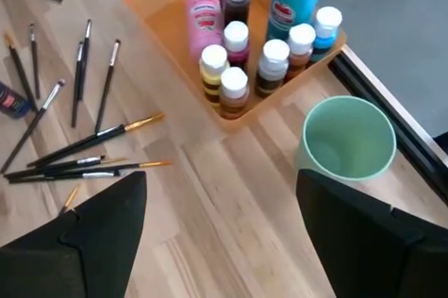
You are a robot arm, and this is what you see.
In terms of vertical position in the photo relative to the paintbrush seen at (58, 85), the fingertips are further down.
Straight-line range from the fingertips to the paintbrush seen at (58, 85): 40.9 cm.
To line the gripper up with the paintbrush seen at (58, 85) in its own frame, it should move 21.6 cm to the left and 4.3 cm down.
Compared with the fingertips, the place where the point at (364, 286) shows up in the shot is lower.
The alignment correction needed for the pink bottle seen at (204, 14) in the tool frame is 0.4 cm to the left and 5.4 cm up.
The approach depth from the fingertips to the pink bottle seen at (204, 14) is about 34.1 cm.
